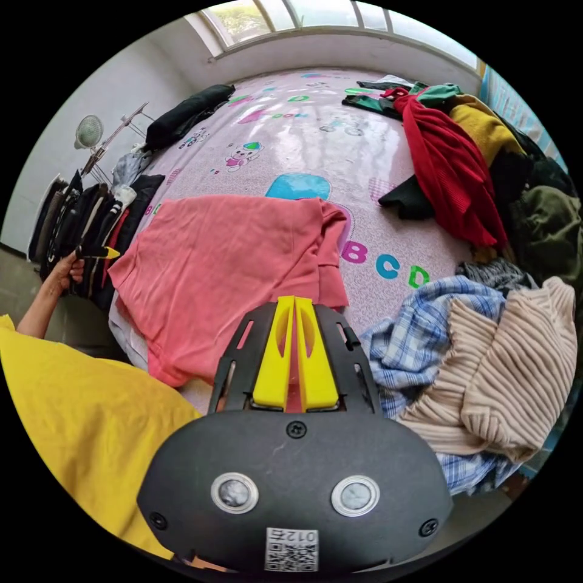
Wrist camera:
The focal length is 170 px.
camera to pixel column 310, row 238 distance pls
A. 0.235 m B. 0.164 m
A. 0.235 m

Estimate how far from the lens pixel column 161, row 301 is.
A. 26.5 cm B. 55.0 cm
A. 26.5 cm

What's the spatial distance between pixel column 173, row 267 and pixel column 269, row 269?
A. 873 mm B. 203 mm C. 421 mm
B. 203 mm

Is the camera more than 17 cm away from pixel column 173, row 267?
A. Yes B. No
A. Yes

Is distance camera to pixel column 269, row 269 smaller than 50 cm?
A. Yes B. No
A. Yes

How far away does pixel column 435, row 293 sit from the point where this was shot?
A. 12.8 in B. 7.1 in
B. 7.1 in

